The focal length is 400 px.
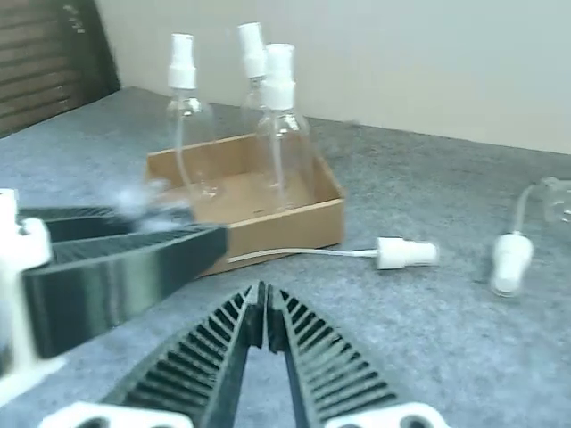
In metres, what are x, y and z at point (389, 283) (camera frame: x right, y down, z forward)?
(0.065, 0.048, 0.279)

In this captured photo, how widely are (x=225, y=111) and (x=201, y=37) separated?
0.10 meters

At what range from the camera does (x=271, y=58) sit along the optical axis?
27.0 centimetres

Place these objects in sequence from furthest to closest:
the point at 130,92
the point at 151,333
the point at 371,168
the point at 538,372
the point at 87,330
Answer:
1. the point at 130,92
2. the point at 371,168
3. the point at 151,333
4. the point at 538,372
5. the point at 87,330

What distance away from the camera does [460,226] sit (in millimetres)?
320

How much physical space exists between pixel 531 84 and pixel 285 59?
0.25 metres

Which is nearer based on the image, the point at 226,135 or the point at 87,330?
the point at 87,330

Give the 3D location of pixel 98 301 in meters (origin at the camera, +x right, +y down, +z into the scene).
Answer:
(-0.049, 0.022, 0.101)

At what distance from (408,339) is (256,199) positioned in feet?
0.64

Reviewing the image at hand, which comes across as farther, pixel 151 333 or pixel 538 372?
pixel 151 333

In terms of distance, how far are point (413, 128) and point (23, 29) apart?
0.59m

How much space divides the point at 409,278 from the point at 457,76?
9.51 inches

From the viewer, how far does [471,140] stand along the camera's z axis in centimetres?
43.6

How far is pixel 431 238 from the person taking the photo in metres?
0.31

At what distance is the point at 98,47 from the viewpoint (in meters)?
0.68

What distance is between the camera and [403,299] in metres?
0.27

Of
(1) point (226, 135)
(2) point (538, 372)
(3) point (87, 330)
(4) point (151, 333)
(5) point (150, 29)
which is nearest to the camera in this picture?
(3) point (87, 330)

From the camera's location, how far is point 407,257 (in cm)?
27.9

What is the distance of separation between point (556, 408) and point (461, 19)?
33.6 cm

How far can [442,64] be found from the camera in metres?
0.41

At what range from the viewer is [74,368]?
247 mm

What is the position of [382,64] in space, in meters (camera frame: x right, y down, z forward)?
(0.096, -0.165, 0.445)
